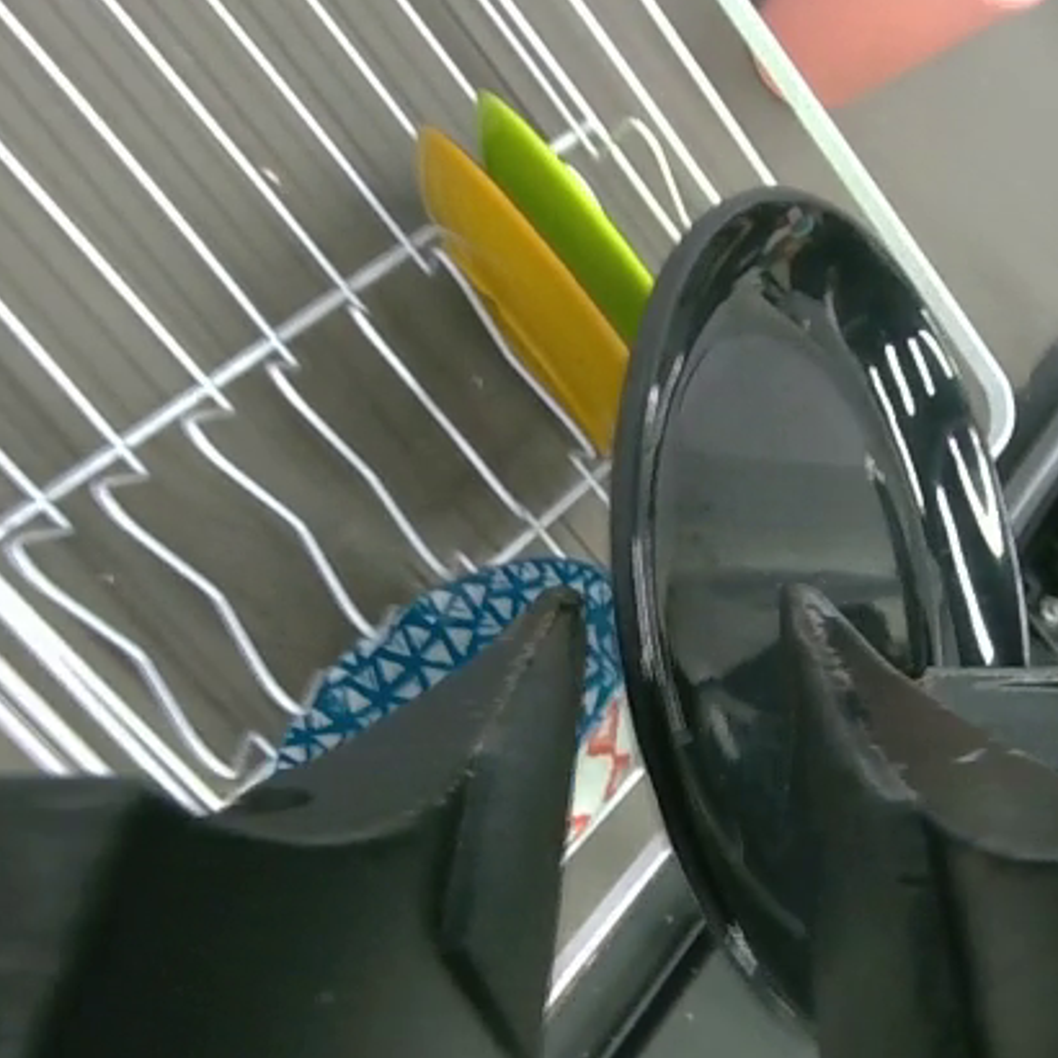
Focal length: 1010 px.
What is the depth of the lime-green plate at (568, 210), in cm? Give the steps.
Physical span ≈ 1.8 cm
Opposite edges: (540, 230), (590, 190)
Apparent span = √((590 − 540)² + (230 − 190)²) = 64 px
Distance = focal length × physical span / apparent span = 1010 × 1.8 / 64 = 28.4 cm
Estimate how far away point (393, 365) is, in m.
0.381
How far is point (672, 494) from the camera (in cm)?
15.3
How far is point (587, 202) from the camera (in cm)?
28.3
